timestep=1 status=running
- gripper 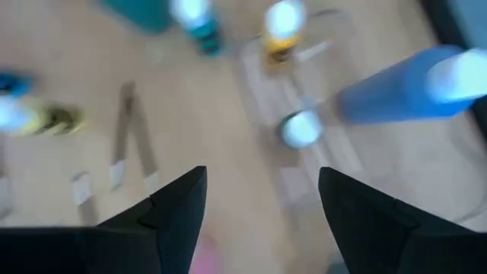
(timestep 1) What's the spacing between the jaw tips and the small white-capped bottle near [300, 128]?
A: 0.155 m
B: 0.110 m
B

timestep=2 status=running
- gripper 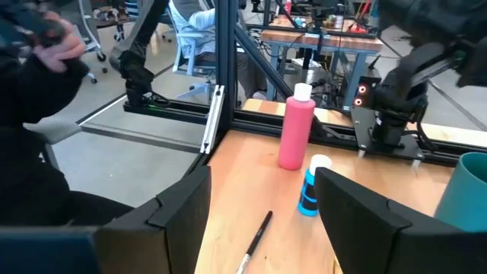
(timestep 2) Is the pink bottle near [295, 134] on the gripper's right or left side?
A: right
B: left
A

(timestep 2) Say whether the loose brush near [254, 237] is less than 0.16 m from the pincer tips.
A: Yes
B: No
B

